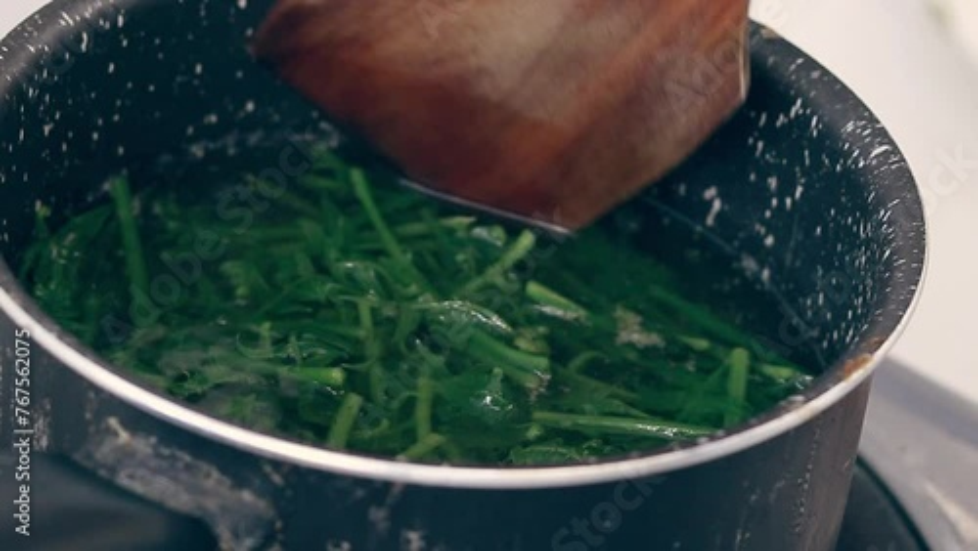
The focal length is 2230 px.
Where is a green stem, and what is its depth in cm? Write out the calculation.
Position in the image: (622, 426)
Endpoints: (533, 417), (712, 432)
Span in pixels = sqrt((712 - 533)**2 + (432 - 417)**2) = 180 px
Actual span ~ 3.3 cm
Depth = focal length * actual span / span in pixels = 2230 * 3.3 / 180 = 40.9 cm
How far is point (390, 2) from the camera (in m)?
0.431
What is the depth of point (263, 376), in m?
0.407
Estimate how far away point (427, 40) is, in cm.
43.7
